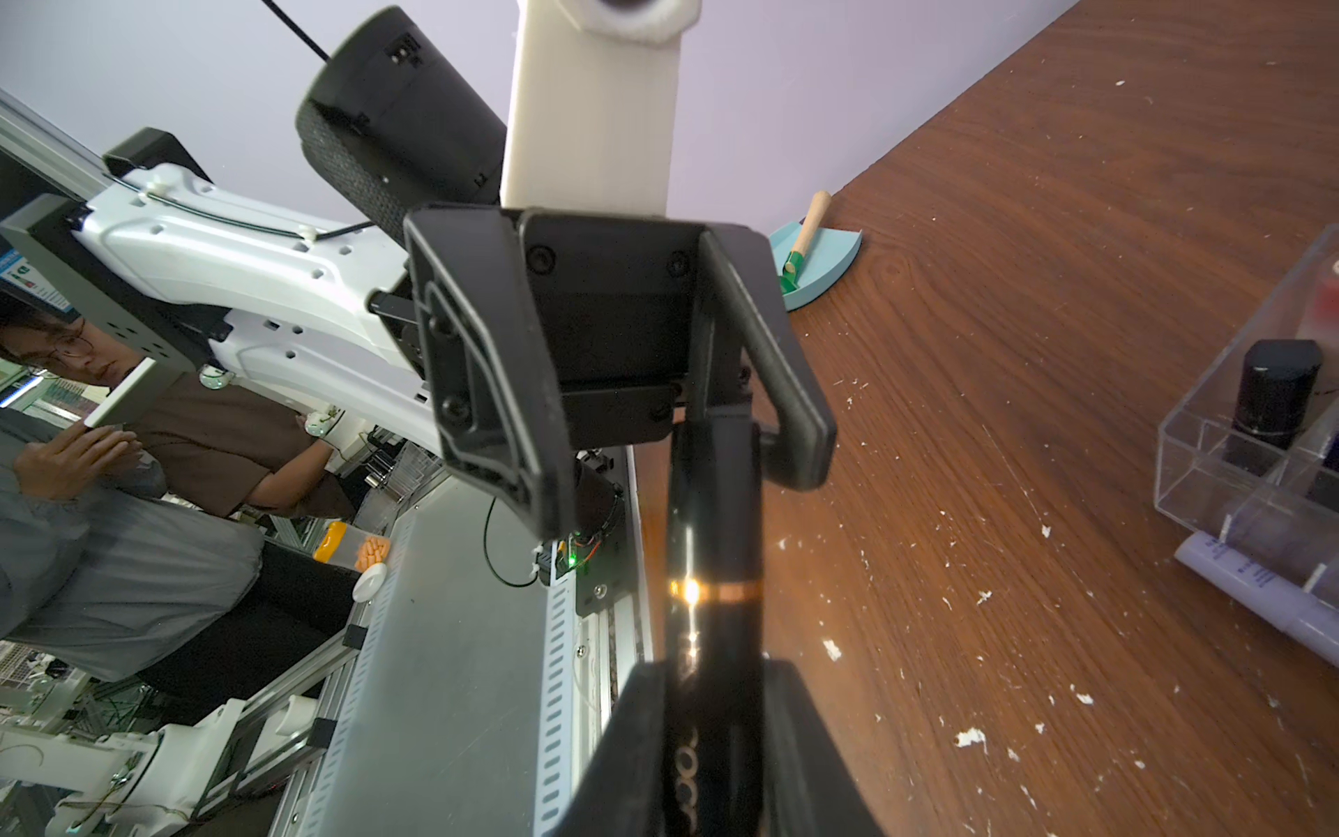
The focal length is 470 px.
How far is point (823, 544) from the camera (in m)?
0.351
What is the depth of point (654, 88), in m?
0.129
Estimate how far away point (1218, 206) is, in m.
0.320
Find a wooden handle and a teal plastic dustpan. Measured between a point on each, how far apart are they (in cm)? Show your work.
Wooden handle: at (820, 201), depth ≈ 56.5 cm
Teal plastic dustpan: at (834, 248), depth ≈ 53.1 cm
Gap across the image ≈ 6.4 cm
Depth gap = 56.5 - 53.1 = 3.4 cm
Total distance = √(gap across the image² + depth gap²) = √(6.4² + 3.4²) = 7.2 cm
